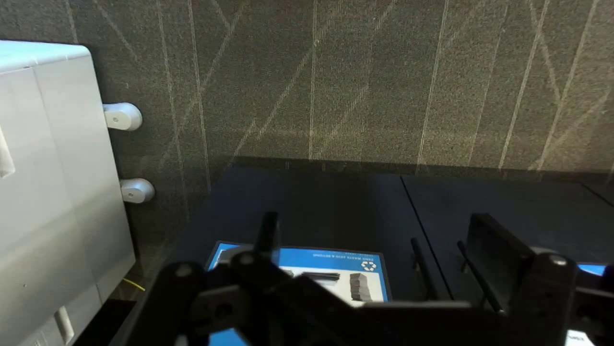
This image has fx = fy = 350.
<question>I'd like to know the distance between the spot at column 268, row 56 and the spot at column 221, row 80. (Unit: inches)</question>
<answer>Approximately 5.6 in.</answer>
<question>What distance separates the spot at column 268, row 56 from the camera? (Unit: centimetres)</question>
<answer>Approximately 89.7 cm.</answer>
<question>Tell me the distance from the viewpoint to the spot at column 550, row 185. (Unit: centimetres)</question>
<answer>Approximately 89.1 cm.</answer>
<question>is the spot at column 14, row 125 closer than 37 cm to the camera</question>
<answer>No.</answer>
